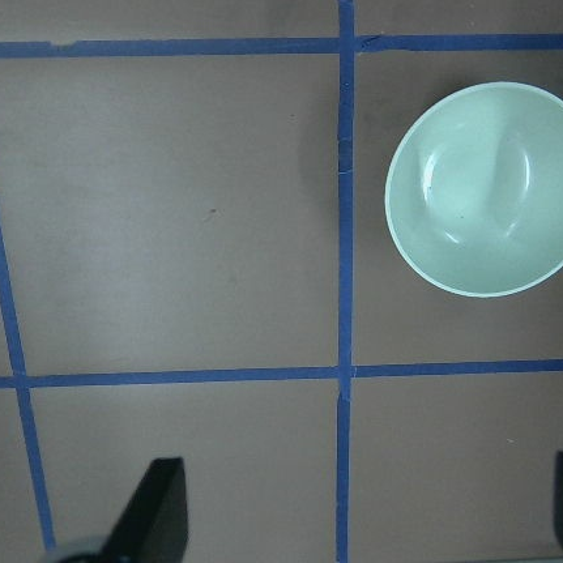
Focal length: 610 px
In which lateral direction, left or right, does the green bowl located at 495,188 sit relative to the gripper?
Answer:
right
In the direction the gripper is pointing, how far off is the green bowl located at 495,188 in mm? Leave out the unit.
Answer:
276
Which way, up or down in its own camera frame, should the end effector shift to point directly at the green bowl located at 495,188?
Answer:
up
